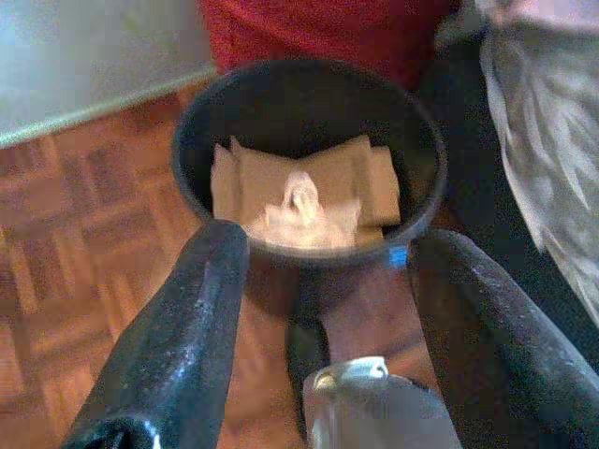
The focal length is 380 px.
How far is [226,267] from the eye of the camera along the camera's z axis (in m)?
0.077

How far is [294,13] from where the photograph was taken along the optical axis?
0.504 metres

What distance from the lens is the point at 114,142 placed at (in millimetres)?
756

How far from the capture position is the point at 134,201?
721 millimetres

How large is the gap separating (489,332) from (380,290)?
2.088 ft

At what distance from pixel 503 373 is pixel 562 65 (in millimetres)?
469

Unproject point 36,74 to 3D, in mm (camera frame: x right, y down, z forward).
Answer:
(-448, -251, 632)

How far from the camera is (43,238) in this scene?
689 mm

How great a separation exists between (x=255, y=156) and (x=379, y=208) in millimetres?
200

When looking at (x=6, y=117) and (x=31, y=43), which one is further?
(x=6, y=117)

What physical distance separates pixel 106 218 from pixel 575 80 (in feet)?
2.434

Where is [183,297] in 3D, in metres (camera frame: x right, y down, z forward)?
(-0.020, 0.013, 0.065)

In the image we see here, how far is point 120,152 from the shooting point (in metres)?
0.751

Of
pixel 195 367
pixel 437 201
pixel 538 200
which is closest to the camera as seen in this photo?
pixel 195 367

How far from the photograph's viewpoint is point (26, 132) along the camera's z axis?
72.7 centimetres

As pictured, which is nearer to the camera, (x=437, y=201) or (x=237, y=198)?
(x=437, y=201)

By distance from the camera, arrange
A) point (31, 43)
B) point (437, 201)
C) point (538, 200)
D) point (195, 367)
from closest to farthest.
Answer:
point (195, 367), point (437, 201), point (538, 200), point (31, 43)

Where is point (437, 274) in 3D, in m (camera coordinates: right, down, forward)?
(0.031, 0.012, 0.086)

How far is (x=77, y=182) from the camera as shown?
725 millimetres

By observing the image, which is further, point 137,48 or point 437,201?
point 137,48

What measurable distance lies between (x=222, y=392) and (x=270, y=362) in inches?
23.85

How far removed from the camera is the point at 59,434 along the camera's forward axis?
1.942ft

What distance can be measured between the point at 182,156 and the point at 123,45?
0.353 meters
